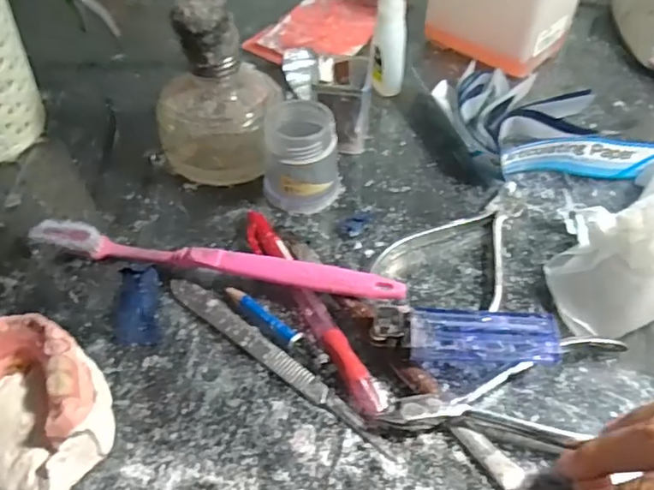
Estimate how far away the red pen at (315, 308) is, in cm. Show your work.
Edge pixels: (247, 215), (378, 412)
True span across the view ≈ 11.7 cm
Apparent span = √((378 - 247)² + (412 - 215)²) = 237 px
Focal length ≈ 580 px
Depth = focal length · true span / apparent span = 580 · 11.7 / 237 = 28.6 cm
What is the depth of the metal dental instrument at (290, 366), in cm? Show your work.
Edge pixels: (170, 286), (391, 452)
True span across the view ≈ 12.9 cm
Apparent span = √((391 - 170)² + (452 - 286)²) = 276 px
Depth = focal length · true span / apparent span = 580 · 12.9 / 276 = 27.1 cm
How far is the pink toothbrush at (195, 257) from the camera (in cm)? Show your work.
Edge pixels: (30, 231), (407, 295)
True span across the view ≈ 19.6 cm
Apparent span = √((407 - 30)² + (295 - 231)²) = 382 px
Depth = focal length · true span / apparent span = 580 · 19.6 / 382 = 29.8 cm
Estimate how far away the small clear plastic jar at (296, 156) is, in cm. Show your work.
Edge pixels: (301, 99), (301, 214)
True span across the view ≈ 6.5 cm
Apparent span = 214 - 99 = 115 px
Depth = focal length · true span / apparent span = 580 · 6.5 / 115 = 32.8 cm
